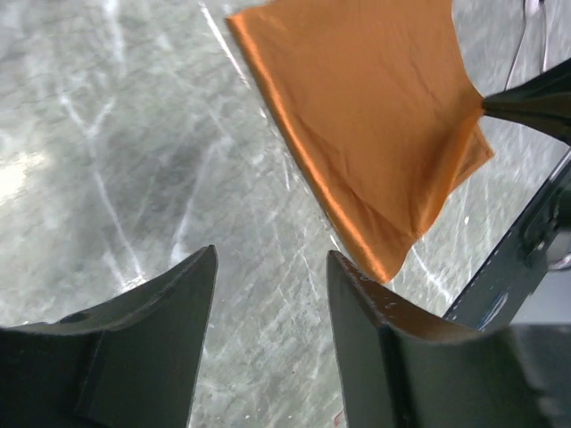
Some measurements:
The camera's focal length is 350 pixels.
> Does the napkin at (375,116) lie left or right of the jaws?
The napkin at (375,116)? right.
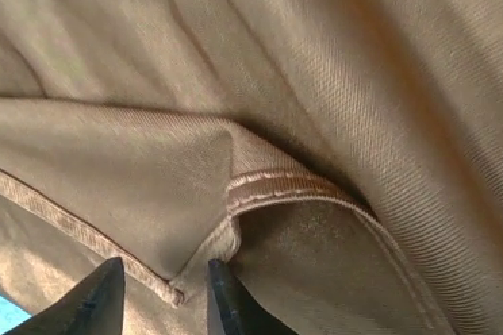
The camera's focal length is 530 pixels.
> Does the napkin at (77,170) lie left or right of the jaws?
The napkin at (77,170)? left.
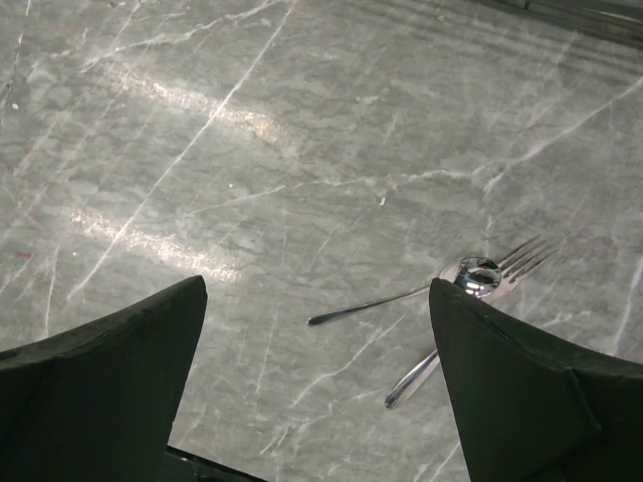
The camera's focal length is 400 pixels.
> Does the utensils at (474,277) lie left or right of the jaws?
The utensils at (474,277)? right.
